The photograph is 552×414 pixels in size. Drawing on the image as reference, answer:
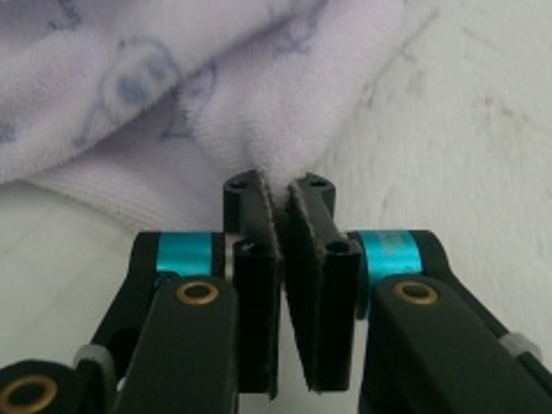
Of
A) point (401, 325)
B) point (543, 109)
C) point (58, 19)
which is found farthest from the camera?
point (543, 109)

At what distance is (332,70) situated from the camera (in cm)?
11.4

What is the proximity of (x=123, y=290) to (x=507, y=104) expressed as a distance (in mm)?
122

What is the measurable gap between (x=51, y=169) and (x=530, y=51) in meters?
0.142

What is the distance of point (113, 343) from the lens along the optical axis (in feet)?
0.224

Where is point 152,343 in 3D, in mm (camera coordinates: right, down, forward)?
(-15, 17, 60)

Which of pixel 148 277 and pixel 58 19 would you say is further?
pixel 58 19

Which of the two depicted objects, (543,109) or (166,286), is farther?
(543,109)

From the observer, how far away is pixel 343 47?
11.7 centimetres

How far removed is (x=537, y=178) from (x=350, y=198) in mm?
50

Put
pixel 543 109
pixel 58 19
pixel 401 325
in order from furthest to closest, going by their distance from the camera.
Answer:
pixel 543 109 → pixel 58 19 → pixel 401 325

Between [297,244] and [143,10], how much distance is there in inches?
2.38

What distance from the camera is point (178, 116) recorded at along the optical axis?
0.118 meters

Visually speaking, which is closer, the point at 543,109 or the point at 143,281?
the point at 143,281

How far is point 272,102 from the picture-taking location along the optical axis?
0.363ft

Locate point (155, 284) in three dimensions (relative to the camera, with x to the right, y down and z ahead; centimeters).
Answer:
(-2.0, 1.2, 8.0)

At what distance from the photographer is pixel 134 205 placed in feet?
0.350

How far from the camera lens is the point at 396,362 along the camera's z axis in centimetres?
6.5

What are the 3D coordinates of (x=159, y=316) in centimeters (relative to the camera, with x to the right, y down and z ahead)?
(-1.5, 1.4, 6.5)

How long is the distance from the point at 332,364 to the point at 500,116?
9.7 cm

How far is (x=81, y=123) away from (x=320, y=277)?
63mm

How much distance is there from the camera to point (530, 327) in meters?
0.119

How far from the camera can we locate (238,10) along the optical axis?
0.105m
